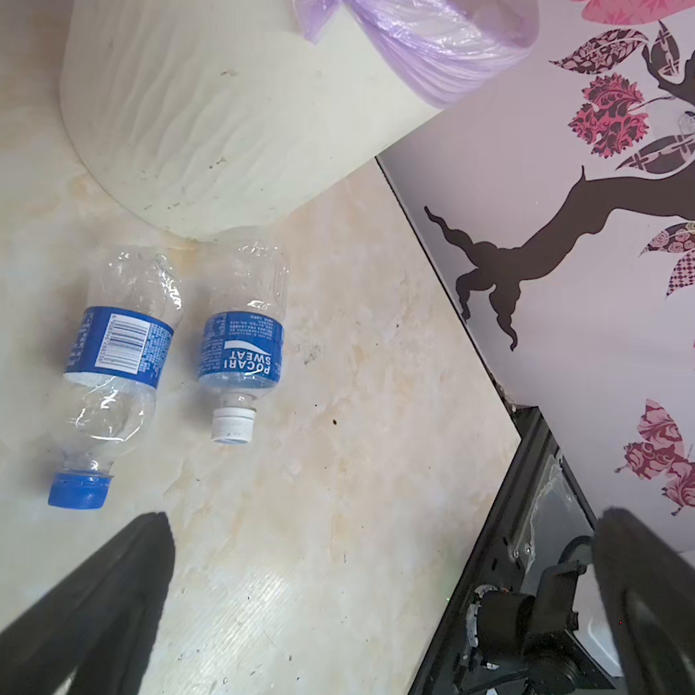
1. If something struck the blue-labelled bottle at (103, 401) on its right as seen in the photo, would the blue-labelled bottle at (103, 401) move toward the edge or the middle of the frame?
the edge
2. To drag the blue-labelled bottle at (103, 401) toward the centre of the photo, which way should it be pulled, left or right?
right
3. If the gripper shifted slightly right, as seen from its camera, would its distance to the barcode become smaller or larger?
larger
